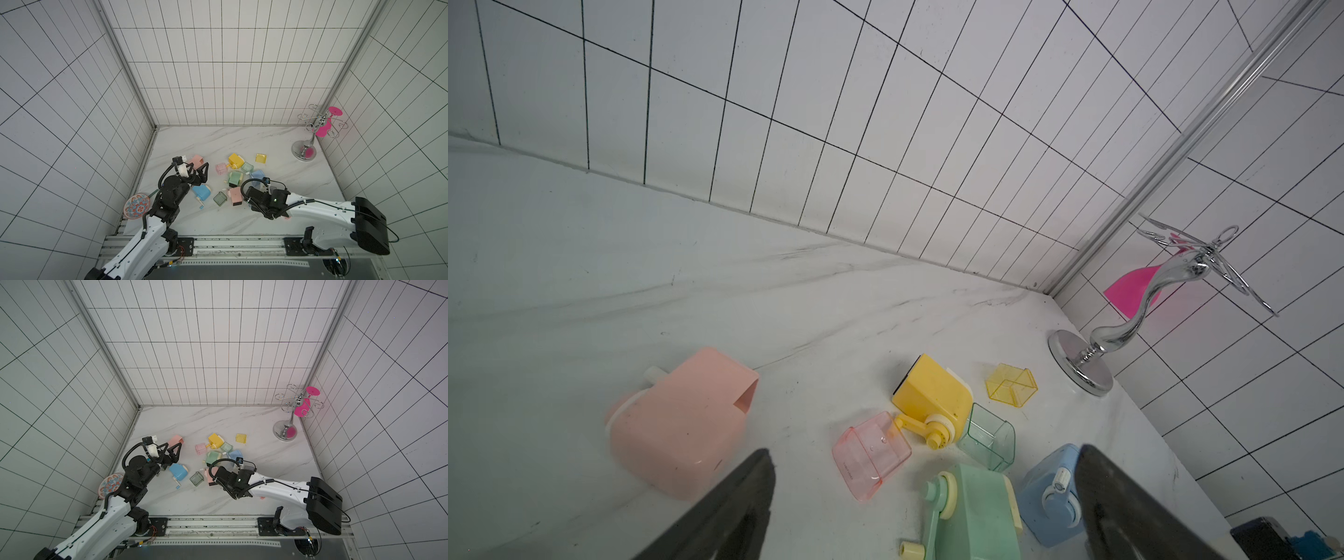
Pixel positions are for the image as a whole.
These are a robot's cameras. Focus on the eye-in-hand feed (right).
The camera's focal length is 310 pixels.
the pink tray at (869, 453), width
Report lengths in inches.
2.6
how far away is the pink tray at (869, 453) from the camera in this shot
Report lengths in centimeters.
28.1
